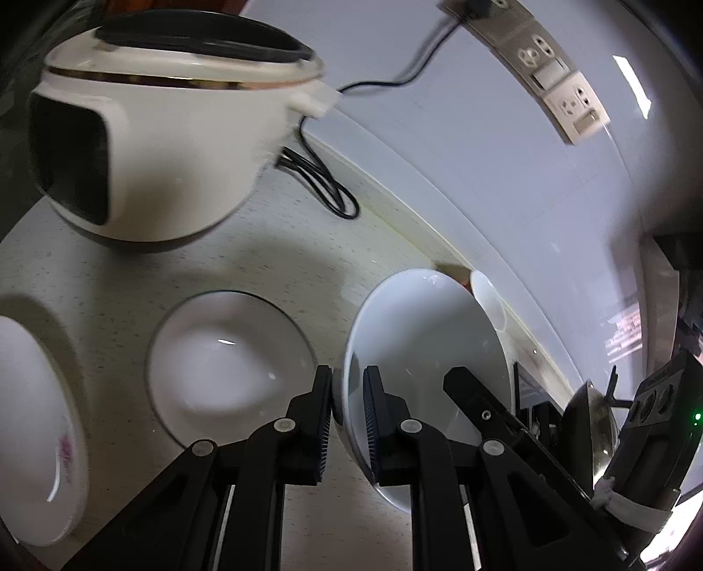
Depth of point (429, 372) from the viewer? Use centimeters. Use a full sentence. In camera coordinates, point (429, 372) has a depth of 17.2 cm.
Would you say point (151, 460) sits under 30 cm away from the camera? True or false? True.
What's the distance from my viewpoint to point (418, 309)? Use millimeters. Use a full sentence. In camera coordinates, point (418, 309) has a depth of 155 mm.
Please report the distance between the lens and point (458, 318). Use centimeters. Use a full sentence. Measured from the camera, point (458, 318) is 16.0 cm away.
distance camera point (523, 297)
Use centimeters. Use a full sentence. The camera sees point (523, 297) at a depth of 45.2 cm.
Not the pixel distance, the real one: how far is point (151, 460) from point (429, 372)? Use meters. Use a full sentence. The direct distance between point (151, 460) and point (429, 372) works out to 0.206 m.
